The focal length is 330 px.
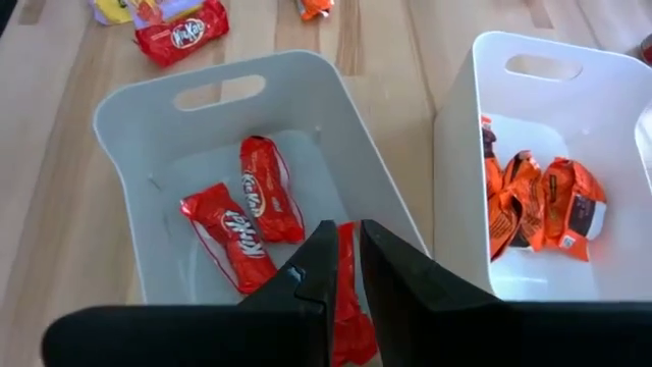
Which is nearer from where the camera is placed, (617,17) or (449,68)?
(449,68)

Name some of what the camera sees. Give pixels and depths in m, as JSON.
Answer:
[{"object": "red wrapper", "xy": [346, 256], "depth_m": 0.215}]

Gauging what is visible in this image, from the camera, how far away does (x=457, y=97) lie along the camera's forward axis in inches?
9.38

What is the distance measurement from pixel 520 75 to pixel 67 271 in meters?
0.352

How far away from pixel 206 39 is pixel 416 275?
29.5 cm

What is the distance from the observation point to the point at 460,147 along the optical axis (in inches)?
8.60

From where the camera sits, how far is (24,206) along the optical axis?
0.741 feet

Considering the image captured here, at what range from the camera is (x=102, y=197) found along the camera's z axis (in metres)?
0.234

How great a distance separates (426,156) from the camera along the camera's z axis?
0.280 m

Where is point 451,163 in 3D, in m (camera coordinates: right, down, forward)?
(0.089, -0.013, 0.233)

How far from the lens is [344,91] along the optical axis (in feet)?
0.643

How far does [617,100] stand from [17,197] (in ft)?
1.451

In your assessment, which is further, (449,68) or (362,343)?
(449,68)

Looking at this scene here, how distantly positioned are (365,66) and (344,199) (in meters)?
0.141

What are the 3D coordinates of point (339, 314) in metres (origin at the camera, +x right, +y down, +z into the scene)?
(0.009, 0.079, 0.198)

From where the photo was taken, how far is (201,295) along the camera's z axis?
0.214 metres

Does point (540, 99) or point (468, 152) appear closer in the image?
point (468, 152)

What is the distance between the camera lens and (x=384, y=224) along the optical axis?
0.195 meters
